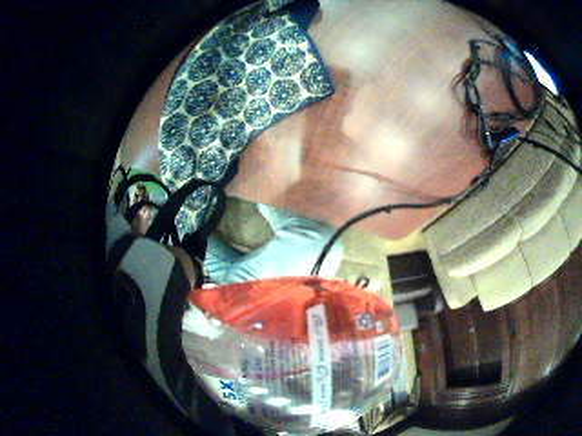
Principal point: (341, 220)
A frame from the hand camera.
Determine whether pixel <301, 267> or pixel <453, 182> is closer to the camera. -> pixel <453, 182>
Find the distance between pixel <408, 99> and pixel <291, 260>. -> about 361 millimetres
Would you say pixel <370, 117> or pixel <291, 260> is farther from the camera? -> pixel <291, 260>
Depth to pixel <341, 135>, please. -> about 175 millimetres
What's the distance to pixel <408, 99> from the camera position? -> about 131 millimetres
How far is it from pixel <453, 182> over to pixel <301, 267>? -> about 363 millimetres
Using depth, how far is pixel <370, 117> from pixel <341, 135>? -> about 45 millimetres
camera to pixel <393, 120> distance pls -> about 157 millimetres
